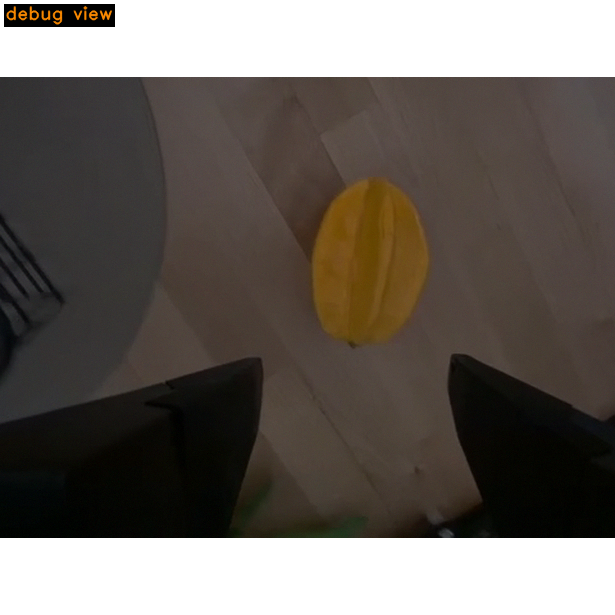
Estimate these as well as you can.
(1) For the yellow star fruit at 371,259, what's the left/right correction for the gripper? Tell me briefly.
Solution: It comes to 2.6 cm to the right.
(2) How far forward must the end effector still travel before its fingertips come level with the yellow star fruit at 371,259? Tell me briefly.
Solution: The yellow star fruit at 371,259 is 13.4 cm ahead.
